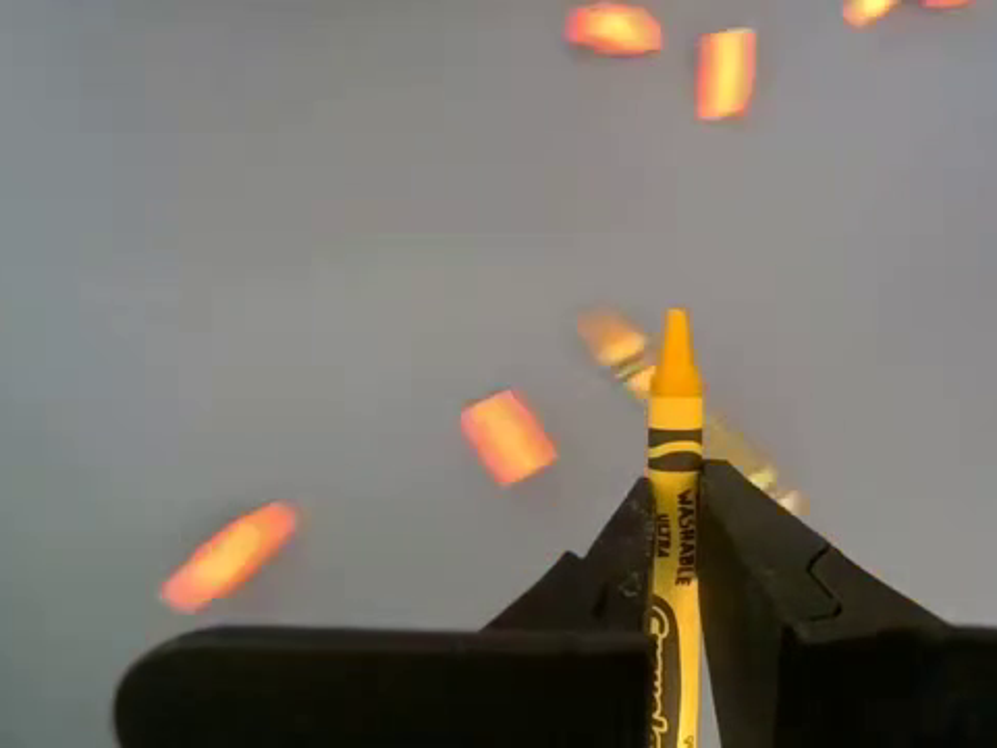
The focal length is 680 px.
To grasp the orange stub near column 241, row 547, the gripper must open about 14 mm.
